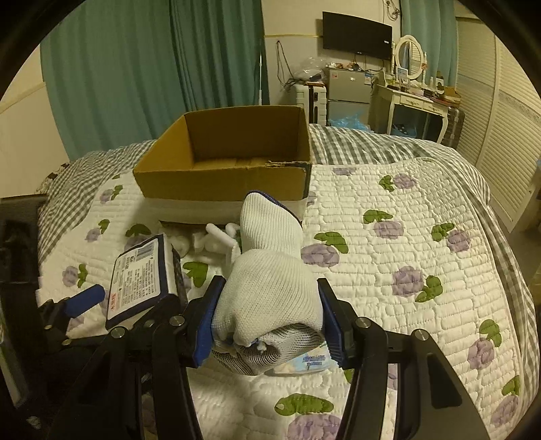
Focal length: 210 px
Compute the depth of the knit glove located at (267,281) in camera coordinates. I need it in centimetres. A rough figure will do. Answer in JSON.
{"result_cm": 10}
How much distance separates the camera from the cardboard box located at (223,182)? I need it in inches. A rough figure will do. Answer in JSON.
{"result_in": 8}
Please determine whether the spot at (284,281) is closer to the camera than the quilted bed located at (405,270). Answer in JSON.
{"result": true}
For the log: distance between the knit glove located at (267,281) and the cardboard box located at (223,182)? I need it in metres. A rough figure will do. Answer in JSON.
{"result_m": 0.14}
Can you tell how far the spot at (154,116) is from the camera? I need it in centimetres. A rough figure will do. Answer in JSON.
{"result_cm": 135}
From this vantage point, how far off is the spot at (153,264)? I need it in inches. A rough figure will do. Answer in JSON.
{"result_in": 7}
